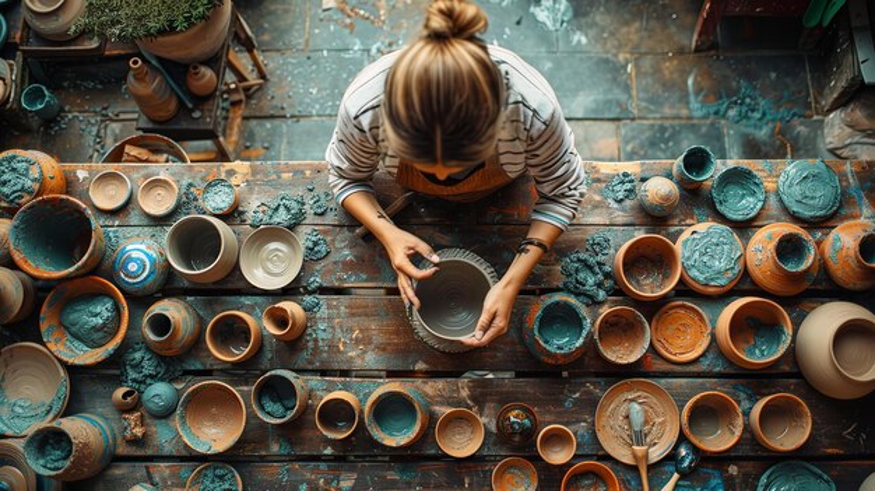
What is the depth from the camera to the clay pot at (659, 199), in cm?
241.2
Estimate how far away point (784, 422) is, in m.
2.281
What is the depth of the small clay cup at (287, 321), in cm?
233.8
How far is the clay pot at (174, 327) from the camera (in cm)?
231.4
